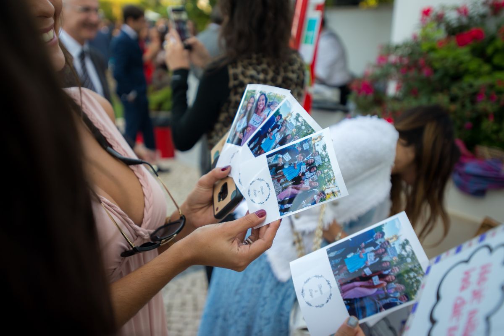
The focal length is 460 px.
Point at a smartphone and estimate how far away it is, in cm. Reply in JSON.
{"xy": [223, 187], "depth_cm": 77.7}
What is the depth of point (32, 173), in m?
0.43
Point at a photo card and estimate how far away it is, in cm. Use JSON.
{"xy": [292, 177], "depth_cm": 67.7}
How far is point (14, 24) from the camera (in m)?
0.43
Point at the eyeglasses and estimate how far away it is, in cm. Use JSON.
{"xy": [156, 234], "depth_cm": 81.4}
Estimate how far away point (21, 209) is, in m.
0.43
